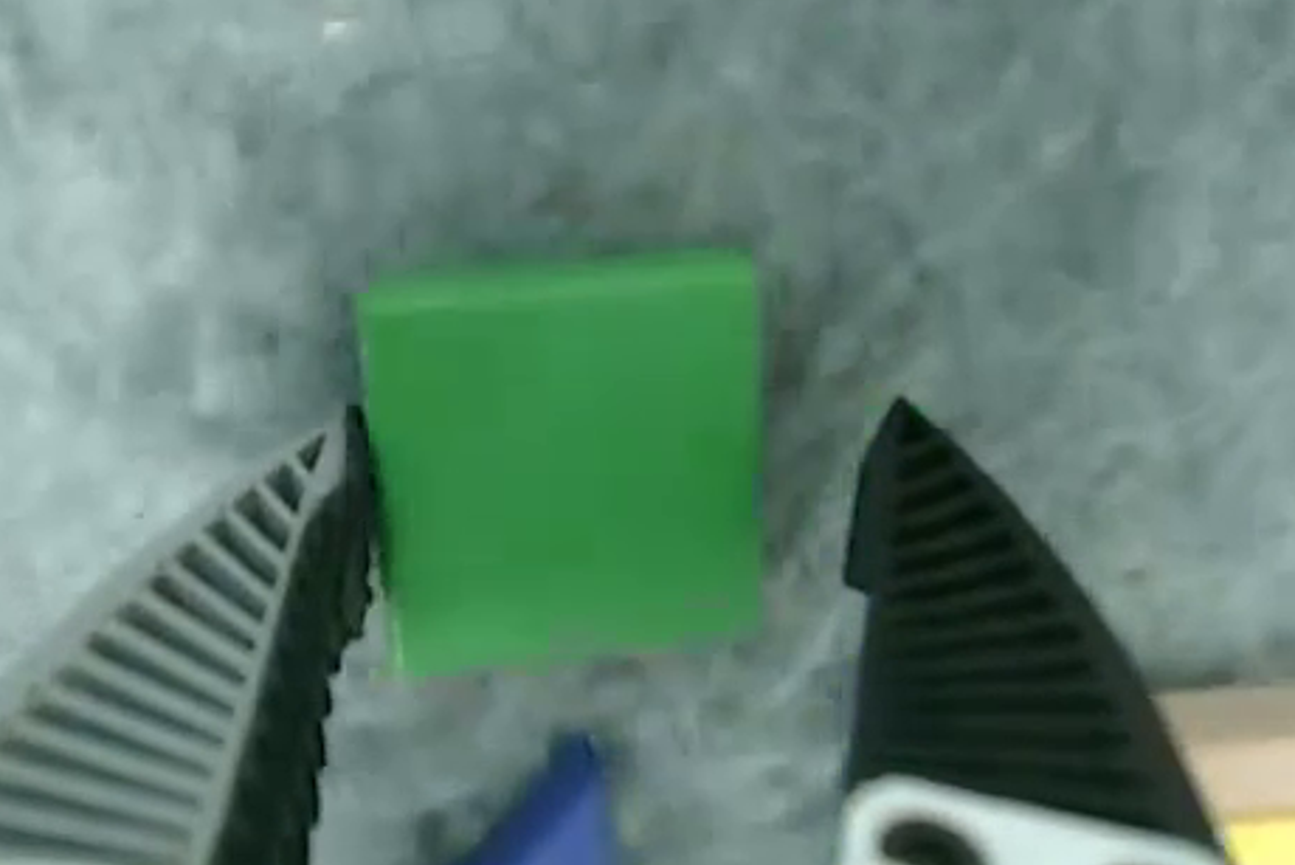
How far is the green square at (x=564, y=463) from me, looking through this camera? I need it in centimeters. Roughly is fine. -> 11 cm.
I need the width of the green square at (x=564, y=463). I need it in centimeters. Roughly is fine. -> 3 cm.
